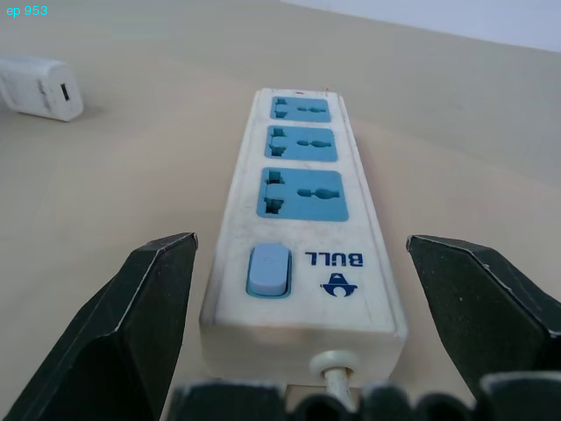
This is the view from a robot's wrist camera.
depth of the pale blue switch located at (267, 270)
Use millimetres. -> 101 mm.
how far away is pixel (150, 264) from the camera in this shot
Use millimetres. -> 72 mm.
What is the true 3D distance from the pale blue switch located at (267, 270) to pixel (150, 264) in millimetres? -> 38 mm.
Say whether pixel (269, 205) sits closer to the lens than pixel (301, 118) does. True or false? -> True.
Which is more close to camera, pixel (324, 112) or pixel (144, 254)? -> Pixel (144, 254).
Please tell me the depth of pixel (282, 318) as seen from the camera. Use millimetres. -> 92 mm.
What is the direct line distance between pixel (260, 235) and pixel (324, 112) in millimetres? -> 110 mm.
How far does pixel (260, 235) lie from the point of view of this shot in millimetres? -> 115 mm.
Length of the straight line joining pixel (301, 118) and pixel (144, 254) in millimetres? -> 132 mm.
